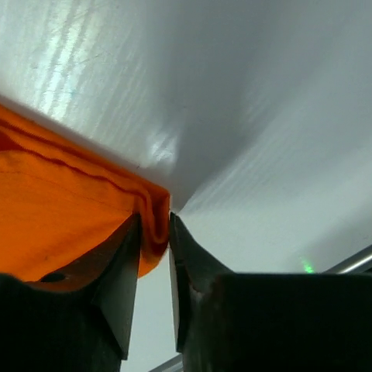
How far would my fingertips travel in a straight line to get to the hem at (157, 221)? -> 0.2cm in a straight line.
